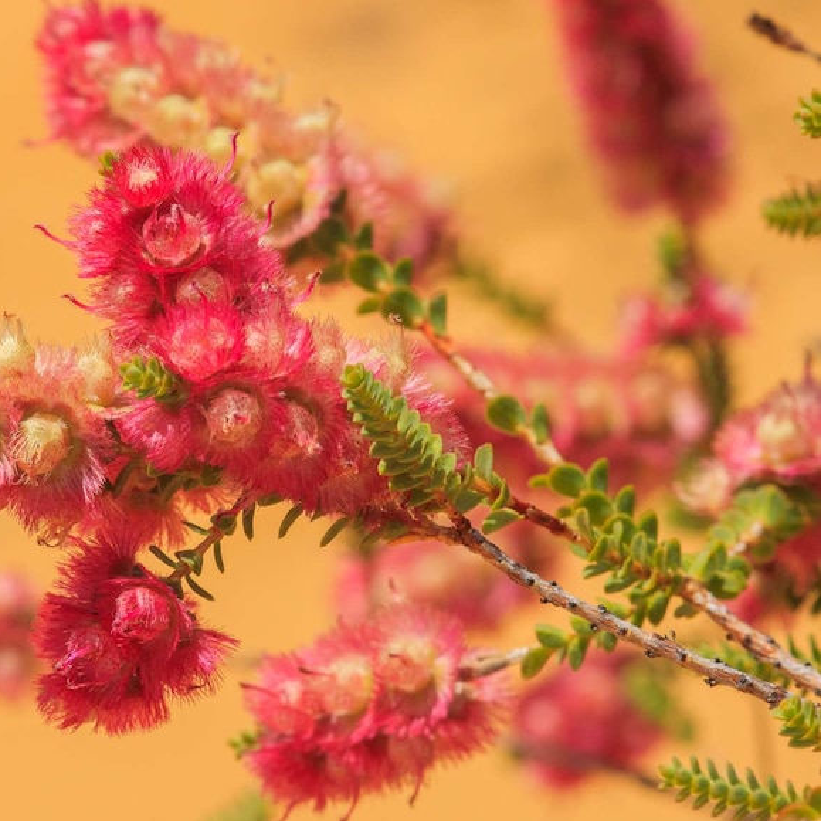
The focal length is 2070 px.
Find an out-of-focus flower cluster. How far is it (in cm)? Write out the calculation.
Position in the image: (224, 125)
Edge pixels: (40, 34), (448, 238)
Span in pixels = √((448 - 40)² + (238 - 34)²) = 456 px
Actual span ≈ 4.4 cm
Depth = focal length · actual span / span in pixels = 2070 · 4.4 / 456 = 20.0 cm
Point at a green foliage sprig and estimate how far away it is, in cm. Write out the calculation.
Position in the image: (420, 454)
Edge pixels: (342, 386), (502, 525)
Span in pixels = √((502 - 342)² + (525 - 386)²) = 212 px
Actual span ≈ 1.6 cm
Depth = focal length · actual span / span in pixels = 2070 · 1.6 / 212 = 15.6 cm
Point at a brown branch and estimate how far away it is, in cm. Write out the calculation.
Position in the image: (600, 613)
Edge pixels: (419, 522), (776, 704)
Span in pixels = √((776 - 419)² + (704 - 522)²) = 401 px
Actual span ≈ 3.1 cm
Depth = focal length · actual span / span in pixels = 2070 · 3.1 / 401 = 16.0 cm
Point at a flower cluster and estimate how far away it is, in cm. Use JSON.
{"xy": [67, 396], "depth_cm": 15.6}
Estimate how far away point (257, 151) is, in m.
0.197
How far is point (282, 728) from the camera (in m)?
0.178
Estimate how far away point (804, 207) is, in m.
0.198
